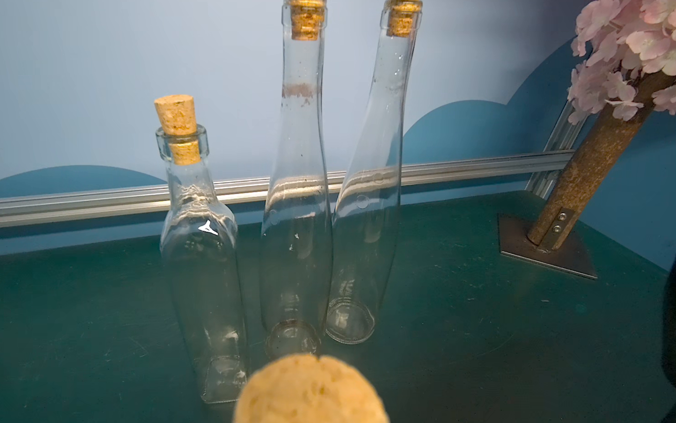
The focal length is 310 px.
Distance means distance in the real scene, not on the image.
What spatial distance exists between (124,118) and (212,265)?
0.356 m

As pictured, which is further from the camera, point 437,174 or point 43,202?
point 437,174

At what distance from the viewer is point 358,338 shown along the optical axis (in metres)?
0.367

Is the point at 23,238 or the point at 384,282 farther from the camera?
the point at 23,238

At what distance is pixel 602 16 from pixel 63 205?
75.7 cm

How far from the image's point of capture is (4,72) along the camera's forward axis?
1.155ft

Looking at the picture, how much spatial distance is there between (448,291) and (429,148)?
30.4 cm

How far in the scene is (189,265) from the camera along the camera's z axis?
19.9 cm

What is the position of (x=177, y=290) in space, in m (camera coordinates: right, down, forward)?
(-0.119, 0.055, 0.209)

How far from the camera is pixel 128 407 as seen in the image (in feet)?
0.887

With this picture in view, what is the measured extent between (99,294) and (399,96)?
43.2 centimetres

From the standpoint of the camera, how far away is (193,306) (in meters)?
0.216

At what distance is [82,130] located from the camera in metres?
0.412

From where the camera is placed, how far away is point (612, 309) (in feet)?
1.609

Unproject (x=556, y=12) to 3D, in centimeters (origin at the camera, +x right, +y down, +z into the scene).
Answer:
(38.3, -32.7, 63.1)

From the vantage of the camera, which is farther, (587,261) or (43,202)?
(587,261)

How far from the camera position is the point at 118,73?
402mm

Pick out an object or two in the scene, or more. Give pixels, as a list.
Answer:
- cork (310, 422)
